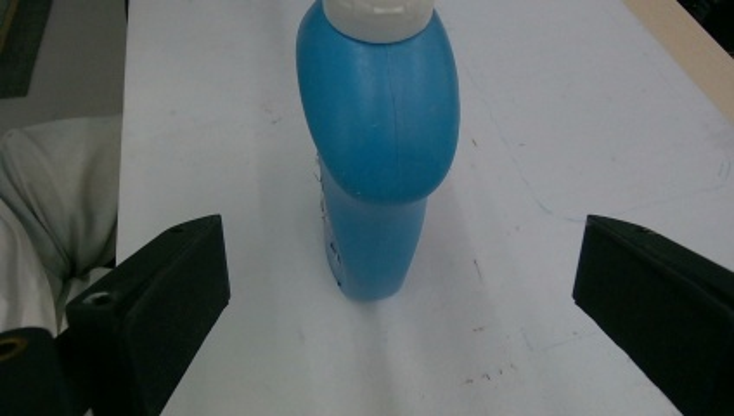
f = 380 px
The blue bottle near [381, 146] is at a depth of eleven centimetres.
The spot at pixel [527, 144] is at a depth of thirty-one centimetres.
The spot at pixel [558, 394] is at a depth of twenty-two centimetres.
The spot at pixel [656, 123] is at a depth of thirty-two centimetres.
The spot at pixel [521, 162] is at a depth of thirty centimetres.
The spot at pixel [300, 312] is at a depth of twenty-four centimetres.
